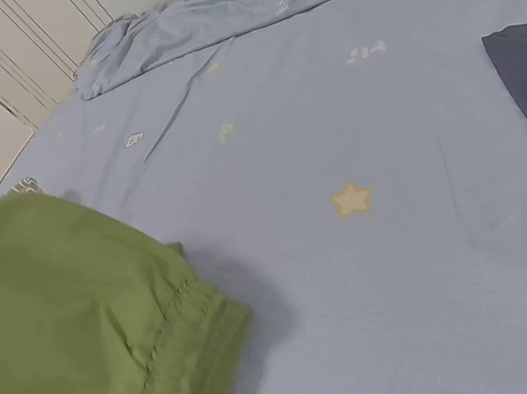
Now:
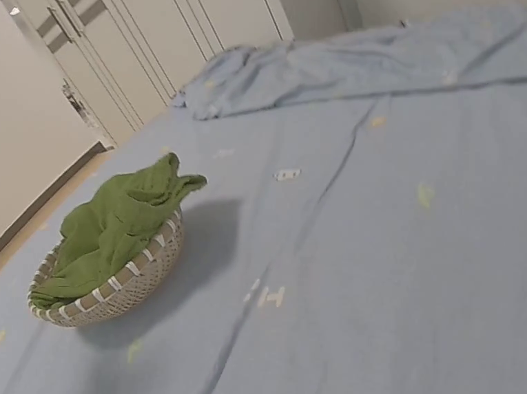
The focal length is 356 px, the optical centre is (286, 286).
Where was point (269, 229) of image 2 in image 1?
[109, 195]
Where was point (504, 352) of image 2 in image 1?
[252, 268]
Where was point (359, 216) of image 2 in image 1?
[172, 166]
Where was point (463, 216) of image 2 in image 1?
[252, 144]
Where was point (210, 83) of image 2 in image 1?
[94, 61]
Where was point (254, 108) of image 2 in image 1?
[126, 79]
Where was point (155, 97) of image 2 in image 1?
[66, 81]
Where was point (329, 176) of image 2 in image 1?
[161, 133]
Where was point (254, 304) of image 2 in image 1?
hidden
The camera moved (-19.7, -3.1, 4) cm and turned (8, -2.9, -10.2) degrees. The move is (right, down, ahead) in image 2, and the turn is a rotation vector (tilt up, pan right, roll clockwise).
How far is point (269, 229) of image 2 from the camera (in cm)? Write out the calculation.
Match in image 1: (109, 195)
Lens distortion: too large to triangulate
Estimated depth: about 48.8 cm
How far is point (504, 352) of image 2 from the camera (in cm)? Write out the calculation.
Match in image 1: (252, 268)
Lens distortion: too large to triangulate
Estimated depth: about 26.7 cm
